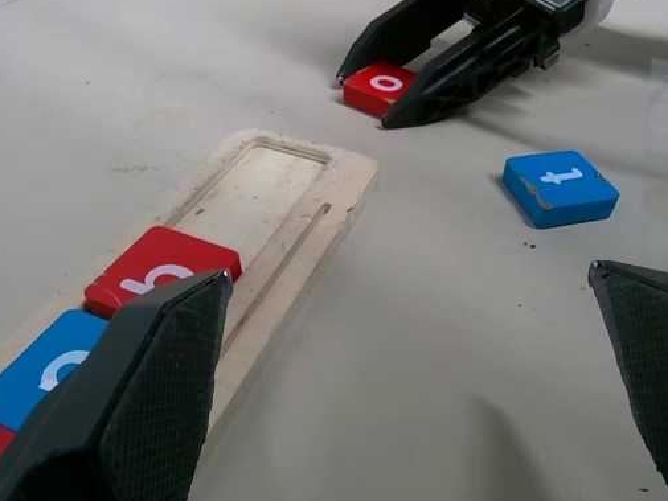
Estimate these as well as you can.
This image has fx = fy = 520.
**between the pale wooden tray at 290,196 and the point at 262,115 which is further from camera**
The point at 262,115 is further.

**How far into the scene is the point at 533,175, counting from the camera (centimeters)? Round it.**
It's about 18 cm away.

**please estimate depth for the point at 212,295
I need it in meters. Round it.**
0.10 m from the camera.

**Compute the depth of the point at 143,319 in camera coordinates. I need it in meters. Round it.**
0.08 m or so.

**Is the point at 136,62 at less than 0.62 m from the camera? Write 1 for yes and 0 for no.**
1

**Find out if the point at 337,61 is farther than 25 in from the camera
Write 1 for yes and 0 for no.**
0

